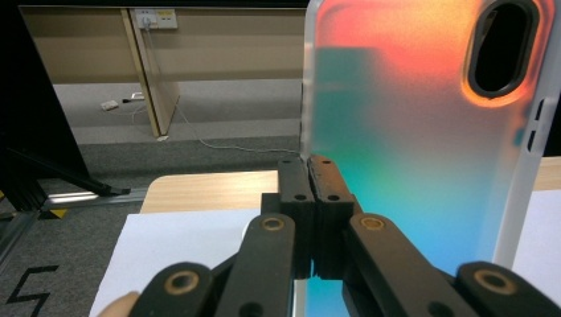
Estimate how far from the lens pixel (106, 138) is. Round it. 1.7 m
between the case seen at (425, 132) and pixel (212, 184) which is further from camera Pixel (212, 184)
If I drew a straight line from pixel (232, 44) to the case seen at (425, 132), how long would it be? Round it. 1.5 m
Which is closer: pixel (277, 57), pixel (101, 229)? Pixel (101, 229)
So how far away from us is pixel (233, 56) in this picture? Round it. 1.5 m
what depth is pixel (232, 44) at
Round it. 1.5 m
